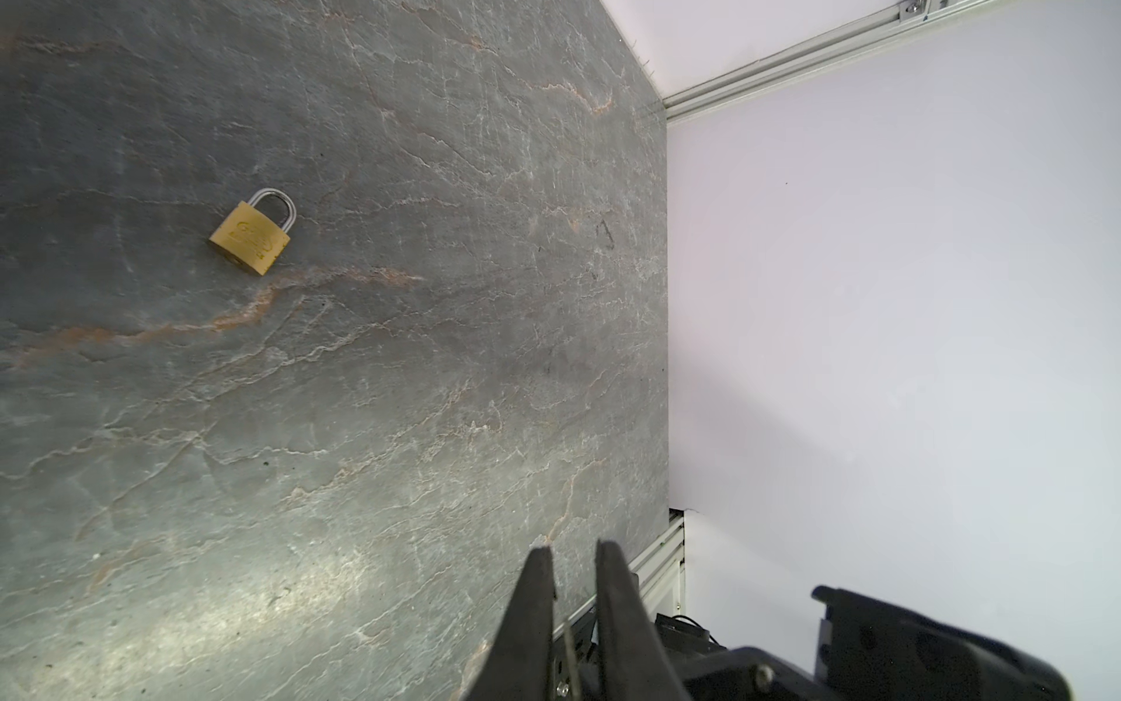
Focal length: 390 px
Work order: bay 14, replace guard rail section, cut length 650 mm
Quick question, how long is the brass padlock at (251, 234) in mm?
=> 43 mm
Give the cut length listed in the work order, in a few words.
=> 650 mm
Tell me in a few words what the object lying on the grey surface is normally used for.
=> Locking things securely
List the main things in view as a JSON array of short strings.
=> ["yellow padlock", "grey veined stone-look surface", "white wall panels", "metal rails", "black gripper"]
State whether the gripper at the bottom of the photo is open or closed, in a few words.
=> Open, with a small gap
